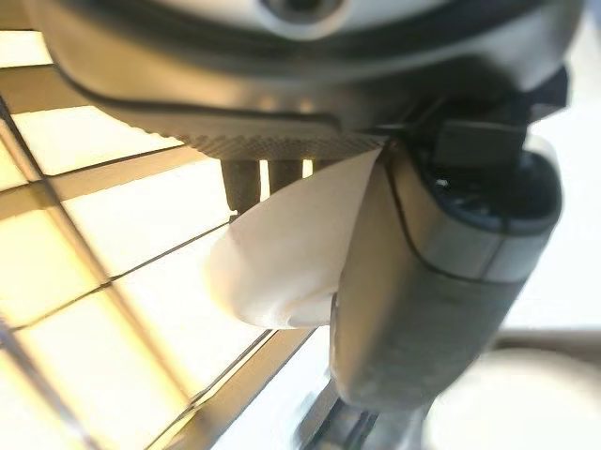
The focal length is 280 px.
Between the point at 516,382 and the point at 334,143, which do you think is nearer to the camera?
the point at 334,143

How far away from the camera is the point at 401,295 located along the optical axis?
0.06 meters

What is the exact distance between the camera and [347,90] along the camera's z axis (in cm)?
4.7

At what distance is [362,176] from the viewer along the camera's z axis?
0.07 meters

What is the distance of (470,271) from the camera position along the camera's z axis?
52 mm

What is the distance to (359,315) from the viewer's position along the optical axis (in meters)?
0.07

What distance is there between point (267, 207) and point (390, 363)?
2.15 inches

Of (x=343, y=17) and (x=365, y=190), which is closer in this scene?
(x=343, y=17)

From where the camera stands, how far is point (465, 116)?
0.159 feet

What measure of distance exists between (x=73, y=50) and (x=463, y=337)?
8.8cm

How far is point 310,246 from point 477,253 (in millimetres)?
43

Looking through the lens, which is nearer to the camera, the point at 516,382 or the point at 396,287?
the point at 396,287

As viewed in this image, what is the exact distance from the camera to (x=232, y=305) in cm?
10.2

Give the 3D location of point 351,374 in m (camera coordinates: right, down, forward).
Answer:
(0.011, 0.040, 0.084)

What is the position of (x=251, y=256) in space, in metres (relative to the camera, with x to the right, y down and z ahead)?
(-0.020, 0.006, 0.091)

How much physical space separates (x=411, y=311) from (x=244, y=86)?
0.05m

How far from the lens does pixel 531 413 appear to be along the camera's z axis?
315 millimetres
